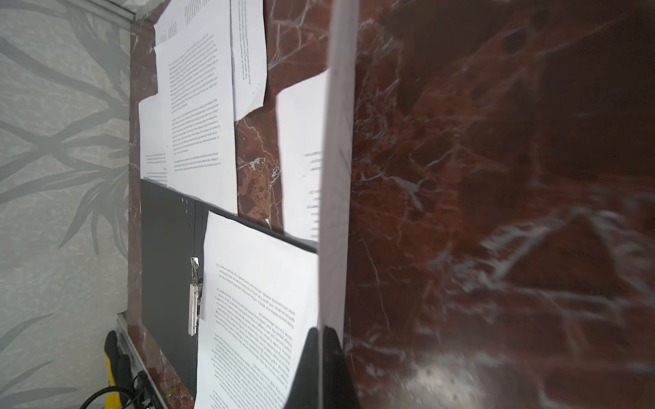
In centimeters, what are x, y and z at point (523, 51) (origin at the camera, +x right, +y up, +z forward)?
(10.8, 7.7, 12.2)

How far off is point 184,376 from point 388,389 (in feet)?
1.276

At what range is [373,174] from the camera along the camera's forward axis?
0.175 metres

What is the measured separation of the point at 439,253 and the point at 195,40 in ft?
1.291

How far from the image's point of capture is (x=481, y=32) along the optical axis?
13.2cm

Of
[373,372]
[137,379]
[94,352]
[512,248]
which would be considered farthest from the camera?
[94,352]

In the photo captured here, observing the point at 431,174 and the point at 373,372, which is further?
the point at 373,372

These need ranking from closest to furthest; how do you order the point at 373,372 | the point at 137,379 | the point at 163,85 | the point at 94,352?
the point at 373,372, the point at 163,85, the point at 137,379, the point at 94,352

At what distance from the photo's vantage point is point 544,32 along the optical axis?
11.7cm

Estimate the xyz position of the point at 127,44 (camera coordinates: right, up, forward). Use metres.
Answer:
(-0.459, 0.363, 0.552)

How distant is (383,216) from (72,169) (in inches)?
28.28

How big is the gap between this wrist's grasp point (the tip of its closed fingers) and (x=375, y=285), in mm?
95

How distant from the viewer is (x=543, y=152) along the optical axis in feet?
0.390

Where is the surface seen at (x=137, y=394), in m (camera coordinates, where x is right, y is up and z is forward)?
(-0.403, -0.393, 0.512)

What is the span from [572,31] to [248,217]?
276mm

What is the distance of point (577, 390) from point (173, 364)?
1.762 feet

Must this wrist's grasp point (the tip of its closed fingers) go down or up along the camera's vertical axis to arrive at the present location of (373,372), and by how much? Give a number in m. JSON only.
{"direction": "down", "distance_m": 0.072}

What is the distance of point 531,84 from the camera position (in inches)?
4.74

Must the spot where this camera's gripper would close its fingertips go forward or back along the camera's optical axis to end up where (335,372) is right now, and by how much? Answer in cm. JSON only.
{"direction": "back", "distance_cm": 2.6}

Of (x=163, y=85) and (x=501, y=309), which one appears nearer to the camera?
(x=501, y=309)

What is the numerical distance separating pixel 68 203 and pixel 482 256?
31.25 inches

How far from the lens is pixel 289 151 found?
22.7 centimetres

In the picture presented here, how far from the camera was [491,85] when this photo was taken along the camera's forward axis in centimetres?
13.0

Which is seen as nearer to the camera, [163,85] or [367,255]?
[367,255]

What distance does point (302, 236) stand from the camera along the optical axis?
22.0cm

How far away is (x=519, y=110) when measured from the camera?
0.124m

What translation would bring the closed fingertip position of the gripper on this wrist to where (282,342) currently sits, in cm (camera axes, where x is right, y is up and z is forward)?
(-3.7, -8.1, 14.5)
